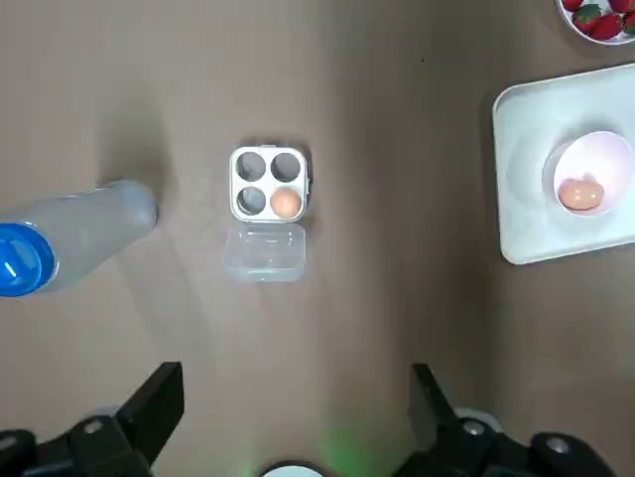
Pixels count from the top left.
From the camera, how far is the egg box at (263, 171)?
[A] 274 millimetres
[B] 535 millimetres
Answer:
[B] 535 millimetres
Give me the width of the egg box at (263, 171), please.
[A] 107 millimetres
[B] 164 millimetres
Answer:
[A] 107 millimetres
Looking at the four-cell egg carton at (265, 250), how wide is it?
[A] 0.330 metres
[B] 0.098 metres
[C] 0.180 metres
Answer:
[B] 0.098 metres
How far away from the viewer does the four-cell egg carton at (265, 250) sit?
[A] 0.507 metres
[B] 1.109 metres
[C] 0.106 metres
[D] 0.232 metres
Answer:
[A] 0.507 metres
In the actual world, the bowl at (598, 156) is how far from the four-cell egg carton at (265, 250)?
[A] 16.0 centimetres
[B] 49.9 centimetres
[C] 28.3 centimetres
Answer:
[B] 49.9 centimetres
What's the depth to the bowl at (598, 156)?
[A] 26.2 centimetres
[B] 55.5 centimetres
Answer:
[B] 55.5 centimetres
